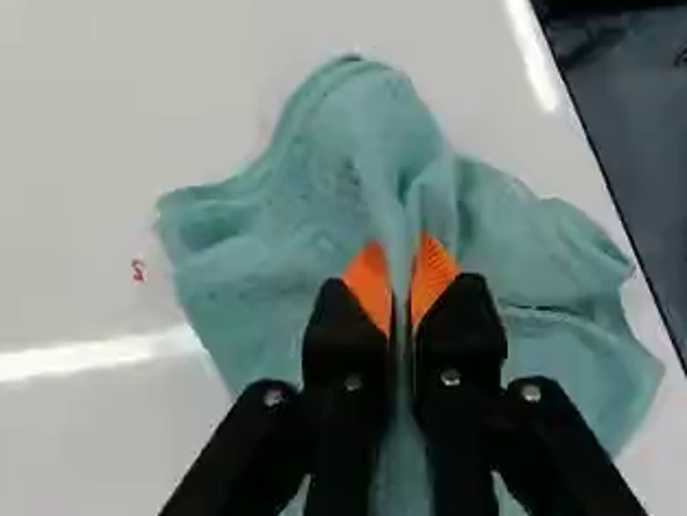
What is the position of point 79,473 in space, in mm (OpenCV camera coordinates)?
(-101, 82, 230)

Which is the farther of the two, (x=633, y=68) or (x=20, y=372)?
(x=633, y=68)

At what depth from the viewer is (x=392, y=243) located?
18.8 centimetres

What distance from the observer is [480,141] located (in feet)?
0.864

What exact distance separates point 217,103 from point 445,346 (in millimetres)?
201

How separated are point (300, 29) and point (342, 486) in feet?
0.830

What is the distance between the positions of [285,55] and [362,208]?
12.6 cm

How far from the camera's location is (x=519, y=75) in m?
0.275

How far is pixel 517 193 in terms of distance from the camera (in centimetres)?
20.8

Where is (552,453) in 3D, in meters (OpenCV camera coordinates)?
(0.044, 0.040, 0.112)

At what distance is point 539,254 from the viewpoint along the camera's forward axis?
197 mm

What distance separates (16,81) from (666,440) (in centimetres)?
36.1

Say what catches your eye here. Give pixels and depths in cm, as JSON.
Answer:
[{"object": "white bench", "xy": [5, 127], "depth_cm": 27.9}, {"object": "green towel", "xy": [311, 173], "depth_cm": 22.6}]

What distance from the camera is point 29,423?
237 millimetres

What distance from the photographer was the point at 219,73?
284mm

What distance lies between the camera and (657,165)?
1.082 metres

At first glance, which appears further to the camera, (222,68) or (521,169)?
(222,68)

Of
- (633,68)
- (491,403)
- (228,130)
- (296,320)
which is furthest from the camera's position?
(633,68)
